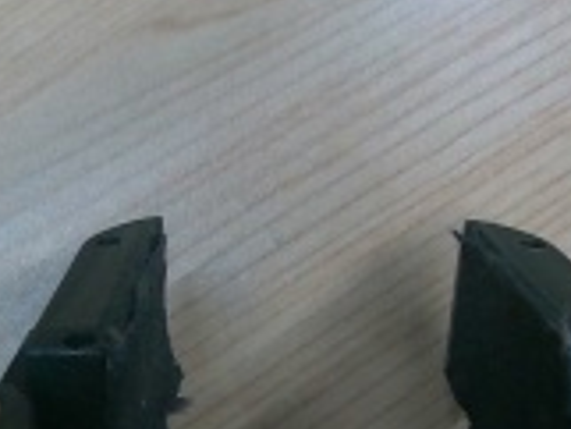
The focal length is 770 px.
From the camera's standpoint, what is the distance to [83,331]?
0.235ft

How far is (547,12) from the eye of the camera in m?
0.127

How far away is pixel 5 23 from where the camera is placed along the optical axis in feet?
0.408

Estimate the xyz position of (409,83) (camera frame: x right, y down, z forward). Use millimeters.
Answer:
(19, -20, 123)

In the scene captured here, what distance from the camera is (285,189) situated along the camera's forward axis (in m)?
0.118

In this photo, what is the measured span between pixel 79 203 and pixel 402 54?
56 mm

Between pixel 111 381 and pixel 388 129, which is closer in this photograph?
pixel 111 381

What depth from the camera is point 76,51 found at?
123 mm

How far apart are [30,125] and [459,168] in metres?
0.067

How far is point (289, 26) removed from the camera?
0.126 meters

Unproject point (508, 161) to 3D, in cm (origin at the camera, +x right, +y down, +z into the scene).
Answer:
(3.4, -0.8, 12.0)

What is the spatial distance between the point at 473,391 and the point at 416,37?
0.196 feet

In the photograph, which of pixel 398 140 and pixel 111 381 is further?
pixel 398 140

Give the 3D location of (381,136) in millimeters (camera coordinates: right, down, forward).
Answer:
(15, -12, 121)

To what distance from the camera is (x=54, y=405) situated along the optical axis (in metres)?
0.070

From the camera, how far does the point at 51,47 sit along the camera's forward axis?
0.123 meters

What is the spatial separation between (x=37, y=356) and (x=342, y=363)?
52 mm

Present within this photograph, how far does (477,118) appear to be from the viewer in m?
0.122

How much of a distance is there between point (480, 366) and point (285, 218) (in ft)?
0.132
